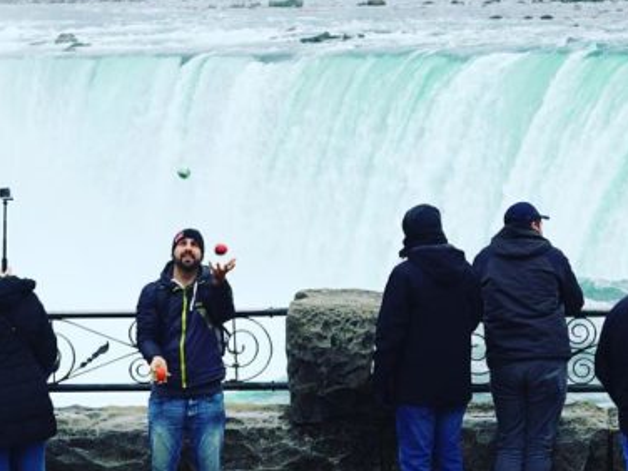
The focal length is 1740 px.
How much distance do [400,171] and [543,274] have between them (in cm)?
1476

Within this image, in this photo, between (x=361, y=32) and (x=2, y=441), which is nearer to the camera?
(x=2, y=441)

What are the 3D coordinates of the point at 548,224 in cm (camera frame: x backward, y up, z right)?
(-2040, 12, 271)

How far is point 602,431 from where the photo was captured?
315 inches

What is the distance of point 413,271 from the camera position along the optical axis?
24.6 ft

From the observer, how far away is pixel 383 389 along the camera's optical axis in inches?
297

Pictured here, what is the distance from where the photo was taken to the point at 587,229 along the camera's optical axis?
65.7ft

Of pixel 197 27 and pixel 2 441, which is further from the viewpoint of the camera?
pixel 197 27

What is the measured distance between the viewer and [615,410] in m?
7.95

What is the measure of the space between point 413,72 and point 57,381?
49.6 feet

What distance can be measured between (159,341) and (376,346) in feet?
3.16

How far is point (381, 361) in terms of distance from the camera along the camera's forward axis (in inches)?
297

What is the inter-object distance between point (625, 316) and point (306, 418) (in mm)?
1763

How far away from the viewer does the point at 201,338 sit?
7663 mm

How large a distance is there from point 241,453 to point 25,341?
1302mm

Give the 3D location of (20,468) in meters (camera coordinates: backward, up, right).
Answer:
(-7.57, -1.02, -1.28)

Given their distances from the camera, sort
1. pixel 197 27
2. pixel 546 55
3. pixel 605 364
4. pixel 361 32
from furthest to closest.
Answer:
pixel 197 27 → pixel 361 32 → pixel 546 55 → pixel 605 364

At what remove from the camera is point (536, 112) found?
21.4 meters

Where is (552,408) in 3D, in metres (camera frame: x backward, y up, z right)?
(-7.74, -0.76, 1.05)

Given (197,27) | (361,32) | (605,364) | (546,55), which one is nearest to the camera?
(605,364)

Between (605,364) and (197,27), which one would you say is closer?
(605,364)

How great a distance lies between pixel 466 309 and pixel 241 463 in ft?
4.52

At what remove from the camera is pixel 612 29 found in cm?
4323
